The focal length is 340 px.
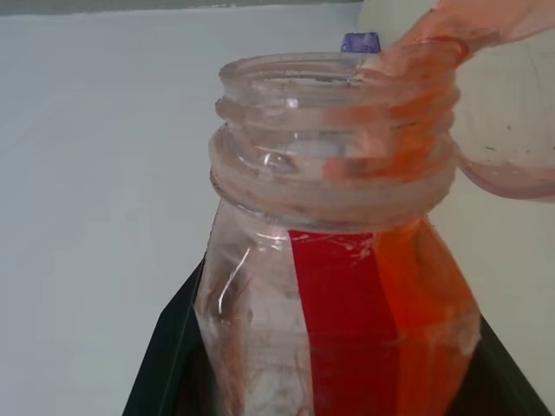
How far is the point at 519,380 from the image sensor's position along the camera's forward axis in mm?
64

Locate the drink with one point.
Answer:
[425, 286]

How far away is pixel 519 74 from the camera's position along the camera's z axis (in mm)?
272

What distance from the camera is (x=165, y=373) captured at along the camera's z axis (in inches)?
2.29

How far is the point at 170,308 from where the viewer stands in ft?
0.250

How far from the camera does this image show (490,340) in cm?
7.4

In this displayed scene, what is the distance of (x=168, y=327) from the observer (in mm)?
69

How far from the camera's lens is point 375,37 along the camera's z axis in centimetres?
58.6

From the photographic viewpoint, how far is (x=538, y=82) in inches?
10.04
